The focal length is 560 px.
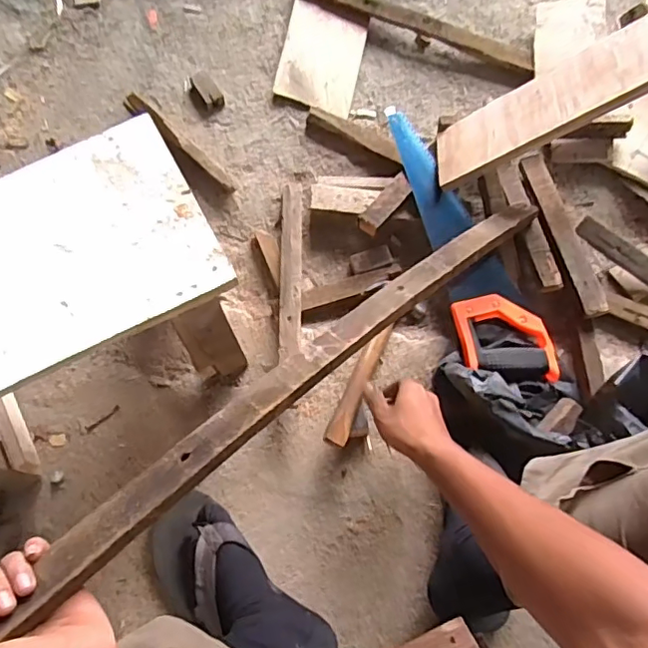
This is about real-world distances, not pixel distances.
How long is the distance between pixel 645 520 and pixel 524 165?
55.5cm

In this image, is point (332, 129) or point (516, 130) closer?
point (516, 130)

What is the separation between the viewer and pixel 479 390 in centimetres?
65.0

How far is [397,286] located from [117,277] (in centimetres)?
28.9

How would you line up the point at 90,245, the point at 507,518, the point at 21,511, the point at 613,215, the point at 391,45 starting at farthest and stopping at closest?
the point at 391,45 > the point at 613,215 > the point at 21,511 > the point at 90,245 > the point at 507,518

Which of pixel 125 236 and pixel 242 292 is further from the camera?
pixel 242 292

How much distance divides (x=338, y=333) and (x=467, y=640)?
349mm

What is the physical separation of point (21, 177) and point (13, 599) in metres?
0.410

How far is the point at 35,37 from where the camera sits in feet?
3.124

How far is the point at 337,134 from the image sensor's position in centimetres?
88.4

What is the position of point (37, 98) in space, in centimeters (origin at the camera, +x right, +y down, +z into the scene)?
(-47.7, -37.5, 92.1)

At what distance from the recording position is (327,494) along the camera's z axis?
0.727m

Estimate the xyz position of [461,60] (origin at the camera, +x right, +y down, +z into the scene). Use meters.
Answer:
(0.224, -0.433, 0.938)

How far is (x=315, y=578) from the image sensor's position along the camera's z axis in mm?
695

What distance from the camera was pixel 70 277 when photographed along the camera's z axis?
53.5 cm

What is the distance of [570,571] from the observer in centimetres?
37.4

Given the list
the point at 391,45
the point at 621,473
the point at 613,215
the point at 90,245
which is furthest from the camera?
the point at 391,45

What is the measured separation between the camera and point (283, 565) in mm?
697

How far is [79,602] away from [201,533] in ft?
0.877

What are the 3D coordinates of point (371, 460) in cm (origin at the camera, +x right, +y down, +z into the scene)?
(6.2, 18.1, 73.7)

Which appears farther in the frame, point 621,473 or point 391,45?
point 391,45

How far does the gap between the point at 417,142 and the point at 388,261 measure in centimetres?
18.4

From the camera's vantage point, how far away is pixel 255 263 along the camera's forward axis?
32.75 inches
